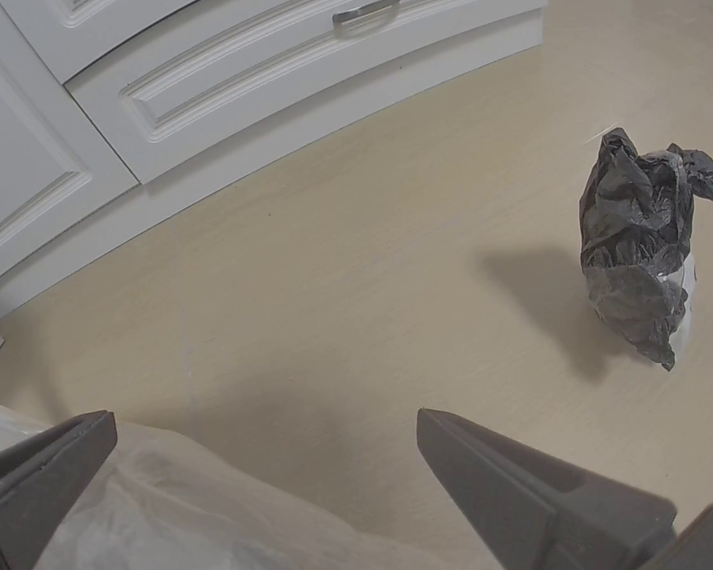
Give an estimate of the distance between the spot at pixel 216,335 and the spot at pixel 257,193. In cm, please.
=> A straight line from the spot at pixel 216,335 to the spot at pixel 257,193 would be 22.4 cm long.
I'm wondering how far the spot at pixel 344,449 is from the spot at pixel 294,196. In cm, please.
=> Between the spot at pixel 294,196 and the spot at pixel 344,449, the distance is 31.6 cm.
If I'm looking through this camera, how far away is the spot at pixel 178,27 in cm?
=> The range from the camera to the spot at pixel 178,27 is 27.0 cm.
Along the viewing direction, how far away is the spot at pixel 197,14 in cm?
=> In this image, the depth of the spot at pixel 197,14 is roughly 27.1 cm.
The spot at pixel 216,335 nearer to the lens than the spot at pixel 294,196? Write 1 for yes and 0 for no.
=> 1
What's the range from the camera to the spot at pixel 344,449 in cm?
=> The depth of the spot at pixel 344,449 is 25.8 cm.
Let me know the depth of the spot at pixel 257,193. In cm, please.
=> The spot at pixel 257,193 has a depth from the camera of 45.1 cm.
